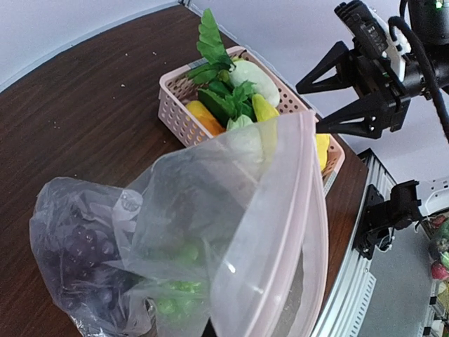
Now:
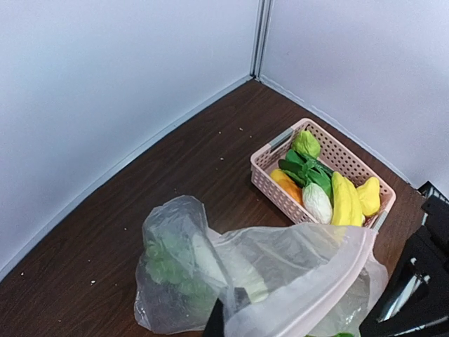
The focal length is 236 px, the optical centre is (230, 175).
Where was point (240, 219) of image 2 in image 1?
[138, 166]
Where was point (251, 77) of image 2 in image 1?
[179, 3]
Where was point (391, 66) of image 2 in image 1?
hidden
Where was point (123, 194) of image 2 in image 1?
out of view
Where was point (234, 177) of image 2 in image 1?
[136, 109]
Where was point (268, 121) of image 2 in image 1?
[190, 49]
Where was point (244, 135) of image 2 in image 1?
[157, 61]
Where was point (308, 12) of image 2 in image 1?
out of view
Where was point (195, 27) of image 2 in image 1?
out of view
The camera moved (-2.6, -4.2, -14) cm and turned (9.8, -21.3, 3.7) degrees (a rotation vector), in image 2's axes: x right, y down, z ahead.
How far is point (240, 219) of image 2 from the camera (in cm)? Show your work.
Same point in image 1: (138, 166)
Lens distortion: too large to triangulate
Depth by eye ≈ 49.6 cm
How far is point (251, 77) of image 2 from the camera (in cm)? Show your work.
Same point in image 1: (179, 3)
Lens distortion: too large to triangulate
Depth by eye ≈ 77.7 cm
